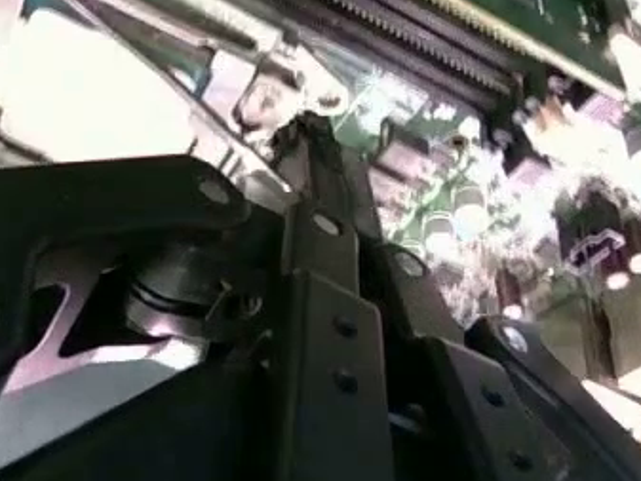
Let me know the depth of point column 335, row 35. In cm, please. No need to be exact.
16
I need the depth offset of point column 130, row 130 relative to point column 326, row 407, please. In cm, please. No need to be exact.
10
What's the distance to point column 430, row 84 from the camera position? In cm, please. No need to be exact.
16
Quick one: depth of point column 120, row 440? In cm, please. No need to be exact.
7
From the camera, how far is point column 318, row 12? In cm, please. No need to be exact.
15
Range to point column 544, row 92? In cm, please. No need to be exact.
15
